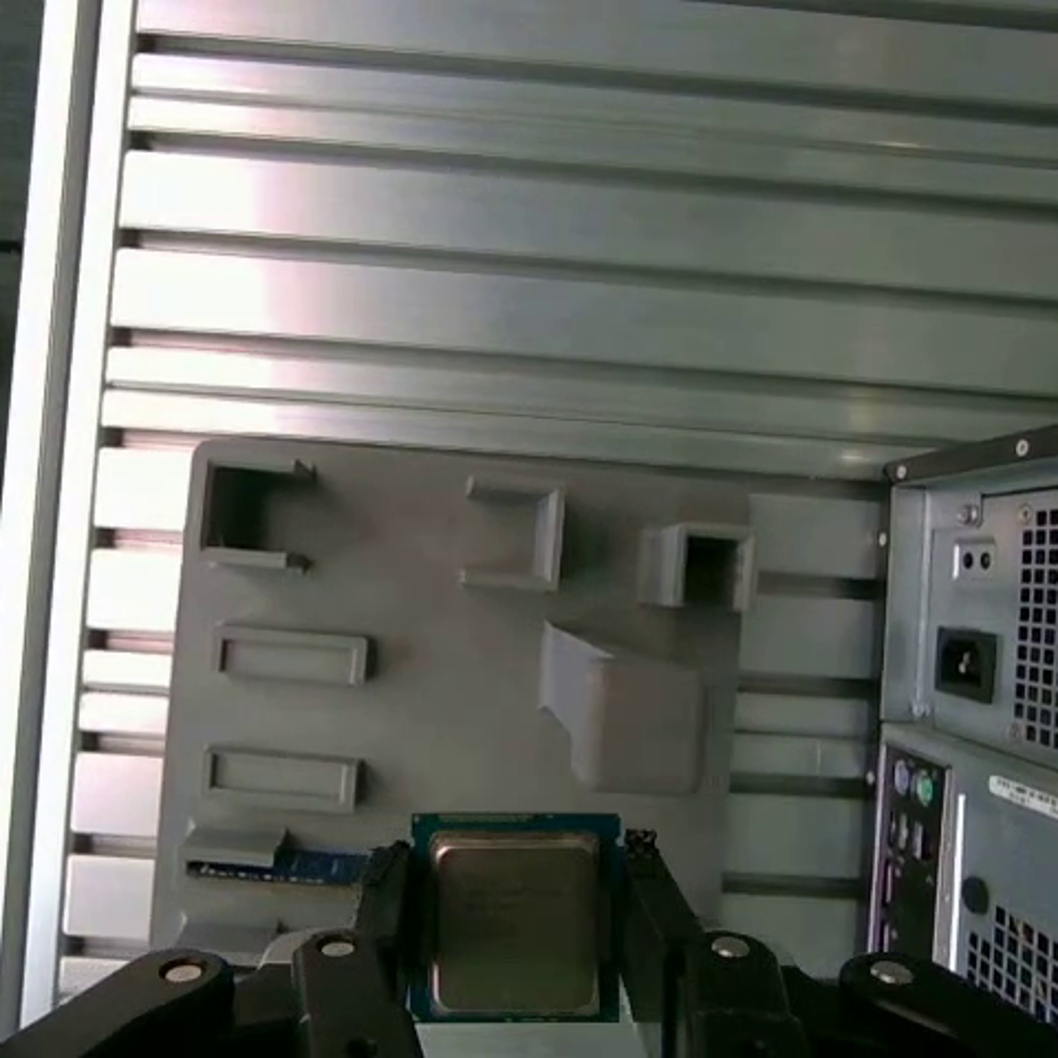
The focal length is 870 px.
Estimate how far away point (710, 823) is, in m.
0.340
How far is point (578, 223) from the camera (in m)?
0.351
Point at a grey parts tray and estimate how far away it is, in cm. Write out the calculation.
Location: (417, 629)
Edge pixels: (173, 690), (729, 738)
Apparent size = sqrt((729 - 173)^2 + (738 - 690)^2) = 558 px
Actual size: about 21.7 cm
Depth = focal length * actual size / apparent size = 870 * 21.7 / 558 = 33.8 cm
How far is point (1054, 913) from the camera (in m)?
0.237
